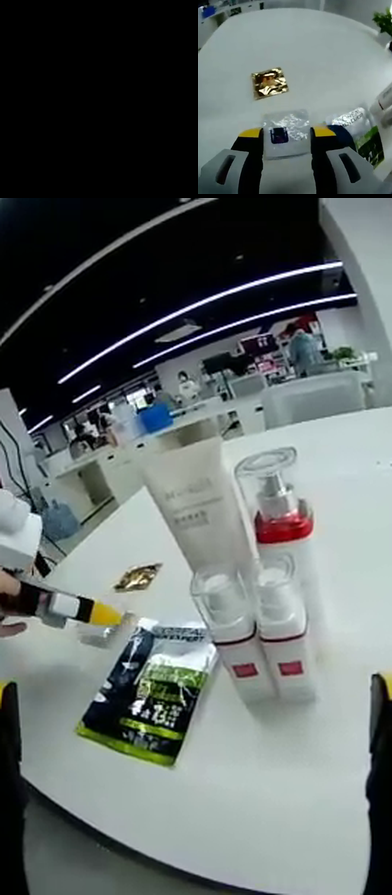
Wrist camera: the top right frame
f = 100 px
[INFO] the gold sachet at pixel (269, 82) vs the white table at pixel (311, 52) farther: The white table
[INFO] the gold sachet at pixel (269, 82) grip opening: 6 cm
